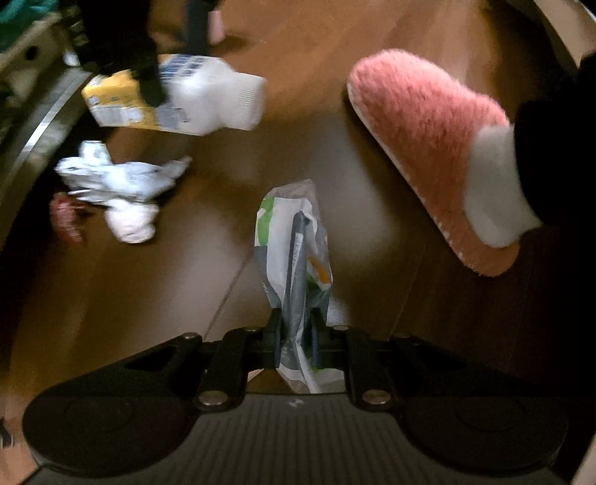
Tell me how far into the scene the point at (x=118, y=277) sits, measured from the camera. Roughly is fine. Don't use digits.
nine inches
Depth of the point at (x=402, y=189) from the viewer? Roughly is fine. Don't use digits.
ten inches
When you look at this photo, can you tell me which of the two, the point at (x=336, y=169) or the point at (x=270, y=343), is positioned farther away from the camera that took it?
the point at (x=336, y=169)
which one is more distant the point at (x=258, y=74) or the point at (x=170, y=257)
the point at (x=258, y=74)
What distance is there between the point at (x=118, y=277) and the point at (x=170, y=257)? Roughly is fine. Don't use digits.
two inches
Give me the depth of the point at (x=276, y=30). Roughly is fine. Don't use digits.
twelve inches
